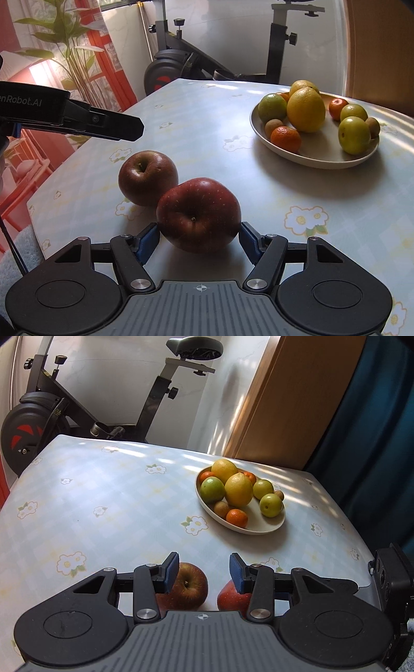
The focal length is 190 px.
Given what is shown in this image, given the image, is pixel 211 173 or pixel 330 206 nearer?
pixel 330 206

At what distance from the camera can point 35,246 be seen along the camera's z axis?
0.692 feet

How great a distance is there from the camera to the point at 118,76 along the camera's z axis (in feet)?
2.48

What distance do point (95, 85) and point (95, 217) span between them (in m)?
0.68

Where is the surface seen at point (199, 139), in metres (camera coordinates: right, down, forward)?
(-0.011, -0.045, 0.307)

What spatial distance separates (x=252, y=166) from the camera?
239mm

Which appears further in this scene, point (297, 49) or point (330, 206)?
point (297, 49)

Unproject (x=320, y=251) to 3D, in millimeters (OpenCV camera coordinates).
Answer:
(52, 37, 73)

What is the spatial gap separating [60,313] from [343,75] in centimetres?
83.3

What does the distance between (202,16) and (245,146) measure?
108.3 centimetres

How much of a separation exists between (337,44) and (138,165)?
40.82 inches

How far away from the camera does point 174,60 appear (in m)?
0.90

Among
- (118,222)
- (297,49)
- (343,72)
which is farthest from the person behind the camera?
(297,49)

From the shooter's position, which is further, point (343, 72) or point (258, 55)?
point (258, 55)

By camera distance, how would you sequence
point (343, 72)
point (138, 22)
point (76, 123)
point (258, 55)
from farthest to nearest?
point (138, 22), point (258, 55), point (343, 72), point (76, 123)

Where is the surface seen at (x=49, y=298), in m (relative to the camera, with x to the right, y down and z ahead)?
(-0.049, 0.040, 0.036)

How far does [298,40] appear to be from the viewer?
2.539ft

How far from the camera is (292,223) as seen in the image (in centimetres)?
17.0

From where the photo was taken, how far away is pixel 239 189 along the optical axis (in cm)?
21.7

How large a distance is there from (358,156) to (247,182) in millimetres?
153

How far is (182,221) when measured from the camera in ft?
0.39

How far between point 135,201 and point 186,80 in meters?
0.51

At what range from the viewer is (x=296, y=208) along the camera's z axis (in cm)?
18.1
